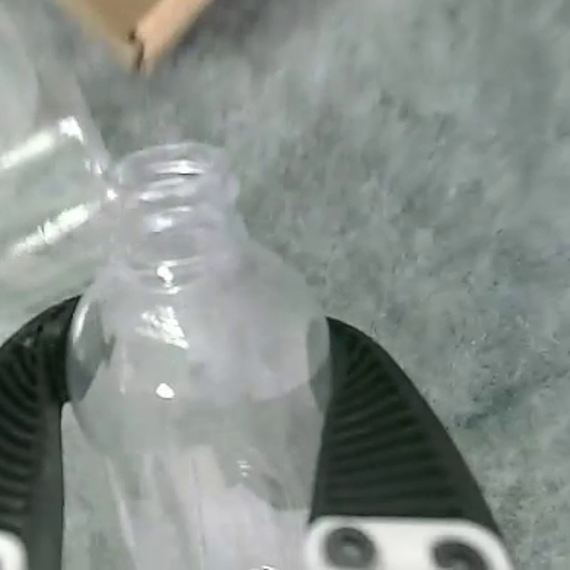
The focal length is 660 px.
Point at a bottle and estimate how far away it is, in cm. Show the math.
Location: (197, 359)
Endpoints: (69, 356), (327, 356)
Apparent size = 327 - 69 = 258 px
Physical size: about 4.7 cm
Distance from the camera = focal length * physical size / apparent size = 660 * 4.7 / 258 = 12.0 cm
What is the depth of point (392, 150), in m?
0.172
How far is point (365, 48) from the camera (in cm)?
16.8
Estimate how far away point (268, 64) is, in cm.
16.6
